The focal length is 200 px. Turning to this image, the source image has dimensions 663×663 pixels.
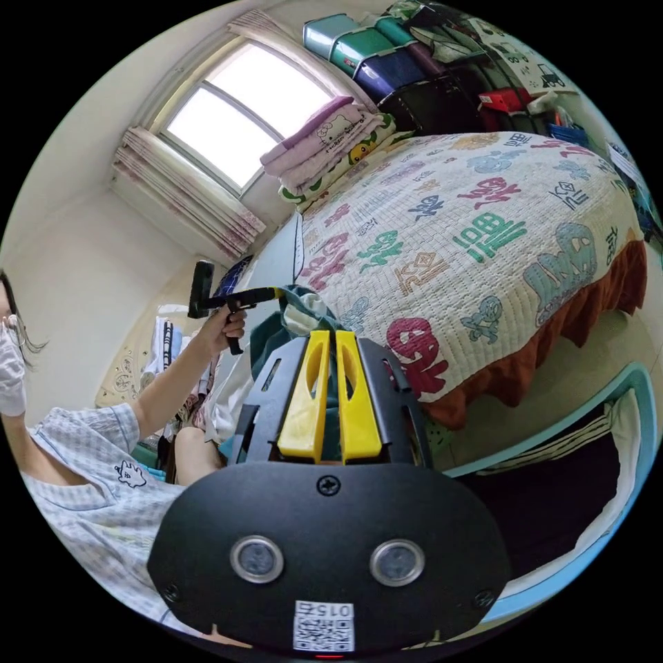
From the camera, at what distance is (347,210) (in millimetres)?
619

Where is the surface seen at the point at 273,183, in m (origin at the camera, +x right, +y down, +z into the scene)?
(-0.524, -1.424, 1.447)

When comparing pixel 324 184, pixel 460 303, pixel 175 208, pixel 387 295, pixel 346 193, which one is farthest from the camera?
pixel 175 208

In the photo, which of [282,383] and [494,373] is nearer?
[282,383]

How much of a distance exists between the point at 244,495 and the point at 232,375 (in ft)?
1.797

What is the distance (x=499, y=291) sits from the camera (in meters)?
0.179

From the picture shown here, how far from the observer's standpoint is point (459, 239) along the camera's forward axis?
24.1cm

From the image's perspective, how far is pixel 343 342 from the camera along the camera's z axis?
0.357ft

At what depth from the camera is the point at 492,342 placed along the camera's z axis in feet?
0.648

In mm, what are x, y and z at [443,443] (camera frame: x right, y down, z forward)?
(336, 316, 467)

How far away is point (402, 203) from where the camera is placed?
15.59 inches

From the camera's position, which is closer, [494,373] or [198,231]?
[494,373]

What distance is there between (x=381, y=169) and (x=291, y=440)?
1004 millimetres

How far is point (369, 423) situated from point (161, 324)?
3.235 feet

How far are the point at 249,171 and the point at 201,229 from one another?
796mm

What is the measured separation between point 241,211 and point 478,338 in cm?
209.4

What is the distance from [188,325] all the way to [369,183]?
68.03 inches

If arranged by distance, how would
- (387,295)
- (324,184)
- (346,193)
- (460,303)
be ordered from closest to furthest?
(460,303), (387,295), (346,193), (324,184)

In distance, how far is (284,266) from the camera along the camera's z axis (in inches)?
28.35

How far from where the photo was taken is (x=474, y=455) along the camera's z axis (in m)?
0.404

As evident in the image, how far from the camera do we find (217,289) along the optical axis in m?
1.804

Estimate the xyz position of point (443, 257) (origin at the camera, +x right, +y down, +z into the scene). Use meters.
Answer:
(0.171, -0.118, 0.250)

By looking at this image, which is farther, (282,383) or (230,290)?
(230,290)
